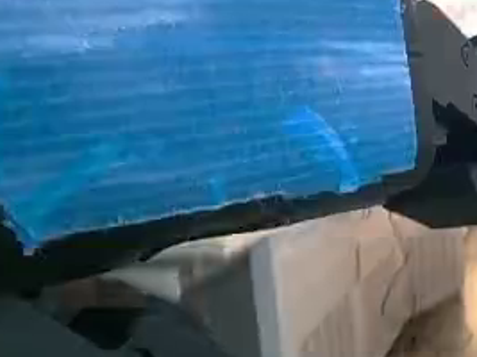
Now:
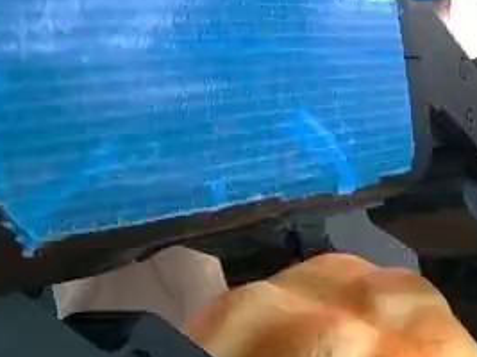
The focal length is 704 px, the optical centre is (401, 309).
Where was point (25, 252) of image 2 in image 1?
on the gripper
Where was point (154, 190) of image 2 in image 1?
on the gripper
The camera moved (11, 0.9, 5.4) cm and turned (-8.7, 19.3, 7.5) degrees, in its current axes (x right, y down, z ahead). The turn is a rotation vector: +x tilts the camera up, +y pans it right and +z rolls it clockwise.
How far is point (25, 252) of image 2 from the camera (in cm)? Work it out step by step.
Match in image 1: it moves with the camera, so can't triangulate
Depth: about 6.0 cm
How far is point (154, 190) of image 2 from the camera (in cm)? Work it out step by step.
Match in image 1: it moves with the camera, so can't triangulate
Depth: about 6.7 cm
